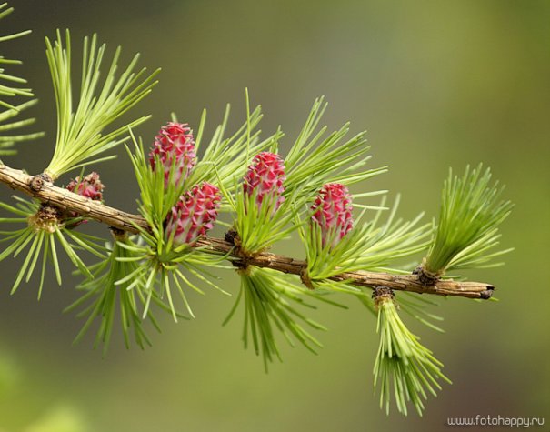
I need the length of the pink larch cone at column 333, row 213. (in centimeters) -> 1.2 cm
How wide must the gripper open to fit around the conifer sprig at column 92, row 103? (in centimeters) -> 1.9 cm
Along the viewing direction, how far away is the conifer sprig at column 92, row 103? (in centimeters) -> 19.9 cm
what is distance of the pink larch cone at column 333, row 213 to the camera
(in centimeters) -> 18.6 cm
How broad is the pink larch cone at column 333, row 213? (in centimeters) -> 0.7 cm
